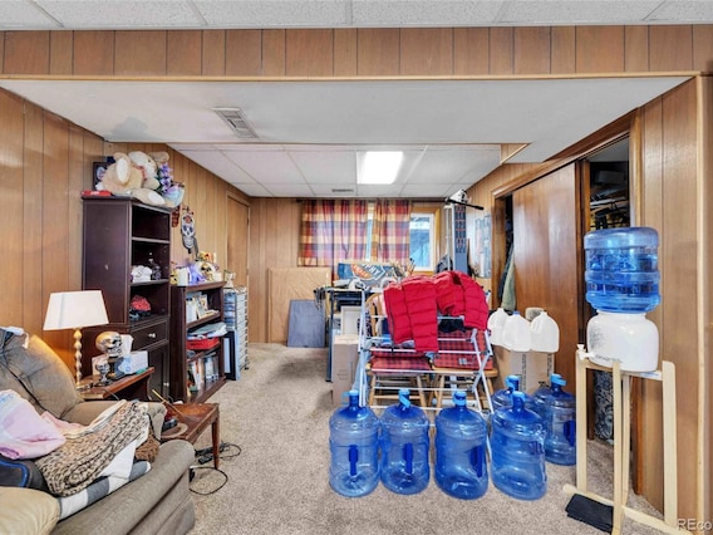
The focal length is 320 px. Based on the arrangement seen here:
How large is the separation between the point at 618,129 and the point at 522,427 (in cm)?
191

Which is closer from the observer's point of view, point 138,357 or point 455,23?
point 455,23

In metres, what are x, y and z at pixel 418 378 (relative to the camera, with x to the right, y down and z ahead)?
(0.52, 0.93, 2.71)

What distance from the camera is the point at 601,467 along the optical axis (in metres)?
2.06

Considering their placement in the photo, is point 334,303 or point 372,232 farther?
point 372,232

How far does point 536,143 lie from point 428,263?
3148mm

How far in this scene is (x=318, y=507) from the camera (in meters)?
1.70

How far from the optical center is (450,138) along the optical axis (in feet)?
7.37

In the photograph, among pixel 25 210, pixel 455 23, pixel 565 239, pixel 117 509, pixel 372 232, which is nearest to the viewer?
pixel 117 509

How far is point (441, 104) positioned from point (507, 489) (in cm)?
220

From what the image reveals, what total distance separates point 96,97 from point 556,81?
2407 mm

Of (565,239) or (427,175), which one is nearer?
(565,239)

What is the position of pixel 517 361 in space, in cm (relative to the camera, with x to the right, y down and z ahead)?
(131, 76, 261)

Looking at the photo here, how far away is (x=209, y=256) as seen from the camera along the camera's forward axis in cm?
360

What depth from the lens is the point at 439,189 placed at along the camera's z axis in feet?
14.7

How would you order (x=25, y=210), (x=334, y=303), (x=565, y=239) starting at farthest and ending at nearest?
1. (x=334, y=303)
2. (x=565, y=239)
3. (x=25, y=210)

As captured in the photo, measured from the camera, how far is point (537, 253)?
288 cm

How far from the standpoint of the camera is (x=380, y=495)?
1.80m

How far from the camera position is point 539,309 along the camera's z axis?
8.51 feet

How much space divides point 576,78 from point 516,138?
67 cm

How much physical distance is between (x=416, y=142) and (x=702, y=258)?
66.4 inches

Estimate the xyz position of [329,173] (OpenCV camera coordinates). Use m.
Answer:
(-0.32, -1.10, 3.78)

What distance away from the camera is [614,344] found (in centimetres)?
152
